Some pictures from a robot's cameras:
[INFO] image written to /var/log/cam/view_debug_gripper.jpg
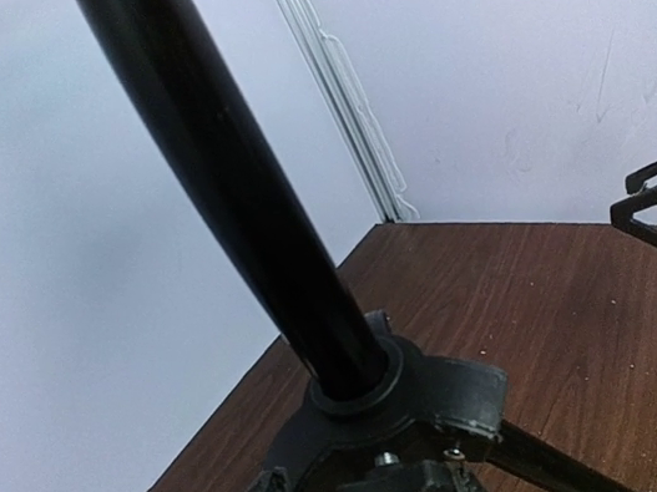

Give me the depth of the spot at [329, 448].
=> Roughly 8.9 centimeters
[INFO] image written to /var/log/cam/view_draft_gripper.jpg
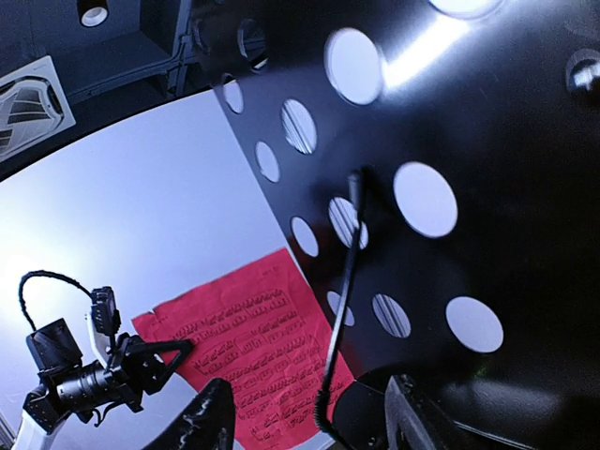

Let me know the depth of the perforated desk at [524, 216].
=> Roughly 5.9 centimeters
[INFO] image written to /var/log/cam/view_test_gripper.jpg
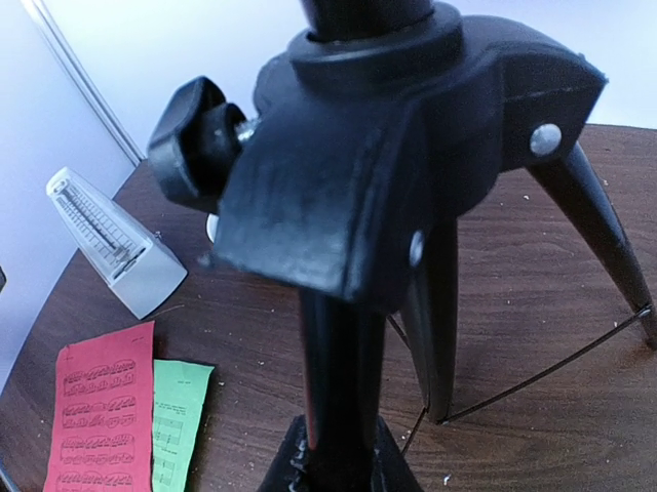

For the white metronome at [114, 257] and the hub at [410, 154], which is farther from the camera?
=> The white metronome
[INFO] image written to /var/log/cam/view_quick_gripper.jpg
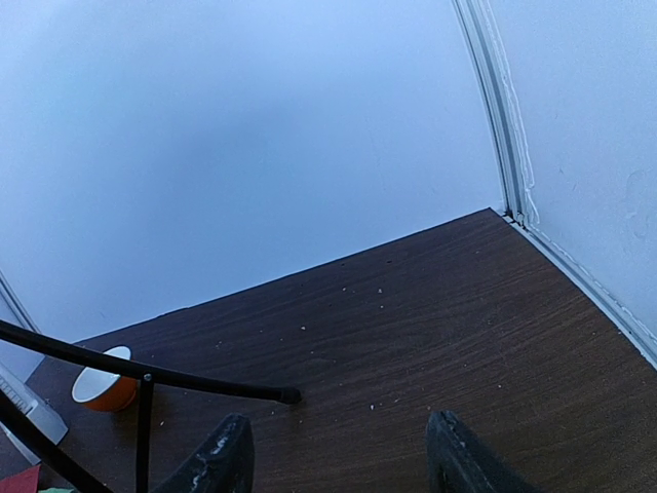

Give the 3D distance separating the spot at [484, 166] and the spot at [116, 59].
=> Roughly 64.6 centimeters
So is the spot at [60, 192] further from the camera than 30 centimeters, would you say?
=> Yes
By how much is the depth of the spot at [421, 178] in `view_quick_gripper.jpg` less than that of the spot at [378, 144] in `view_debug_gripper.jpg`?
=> 19.7 centimeters
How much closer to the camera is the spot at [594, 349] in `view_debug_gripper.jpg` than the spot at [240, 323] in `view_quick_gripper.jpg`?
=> 16.4 centimeters
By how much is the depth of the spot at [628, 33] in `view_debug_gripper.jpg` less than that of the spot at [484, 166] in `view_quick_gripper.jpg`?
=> 15.7 centimeters
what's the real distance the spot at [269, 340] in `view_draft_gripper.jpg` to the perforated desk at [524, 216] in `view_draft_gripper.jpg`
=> Roughly 32.6 centimeters
